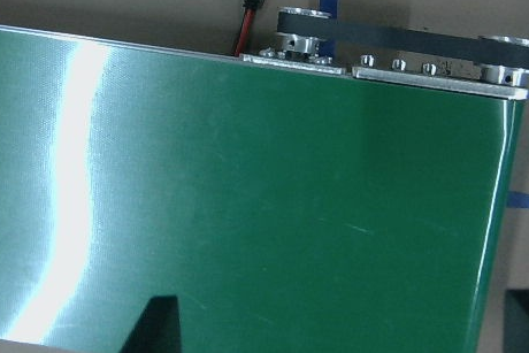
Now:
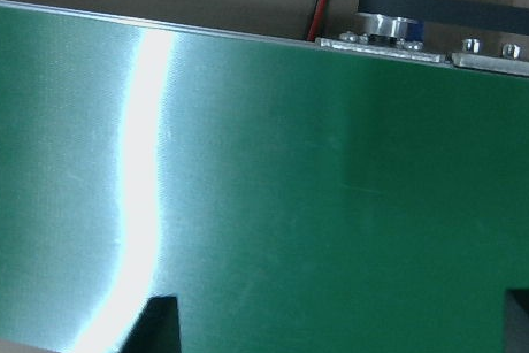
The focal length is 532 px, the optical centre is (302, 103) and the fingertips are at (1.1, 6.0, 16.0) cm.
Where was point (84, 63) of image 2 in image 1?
[21, 75]
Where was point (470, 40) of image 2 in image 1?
[366, 56]
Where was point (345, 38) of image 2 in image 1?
[264, 54]
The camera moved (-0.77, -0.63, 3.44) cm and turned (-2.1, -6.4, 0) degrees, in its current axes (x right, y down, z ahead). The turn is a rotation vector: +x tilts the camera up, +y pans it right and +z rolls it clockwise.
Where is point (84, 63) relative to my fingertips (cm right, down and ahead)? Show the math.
Match in image 1: (21, 75)
Lens distortion: small
Corrected for the turn = (21, 75) rotated by (2.1, 6.4, 0) degrees = (92, 57)
Shift in x = 92 - 84 = 8 px, too small to triangulate
Depth by eye ~ 21.7 cm
Right of the camera = (x - centre x) * depth / focal length = (84 - 302) * 21.7 / 532 = -8.9 cm
Down from the camera = (y - centre y) * depth / focal length = (63 - 103) * 21.7 / 532 = -1.6 cm
Offset = (right, down, depth) - fingertips = (-8.9, -1.6, 21.7) - (1.1, 6.0, 16.0) = (-10.0, -7.6, 5.7) cm
Between the fingers? no
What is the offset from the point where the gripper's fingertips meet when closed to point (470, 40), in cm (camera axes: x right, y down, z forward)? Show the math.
Match in image 1: (366, 56)
Lens distortion: small
Corrected for the turn = (366, 56) rotated by (2.1, 6.4, 0) degrees = (428, 35)
Shift in x = 428 - 470 = -42 px
Pixels from centre = 428 - 302 = 126 px
Depth = (focal length * move right - pixels from centre * move ahead) / shift = (532 * (-0.77) - 126 * 3.44) / (-42) = (-409.64 - 433.44) / (-42) = -843.08 / (-42) = 20.1 cm
Right of the camera = (x - centre x) * depth / focal length = (470 - 302) * 20.1 / 532 = 6.3 cm
Down from the camera = (y - centre y) * depth / focal length = (40 - 103) * 20.1 / 532 = -2.4 cm
Offset = (right, down, depth) - fingertips = (6.3, -2.4, 20.1) - (1.1, 6.0, 16.0) = (5.2, -8.4, 4.1) cm
Between the fingers? no
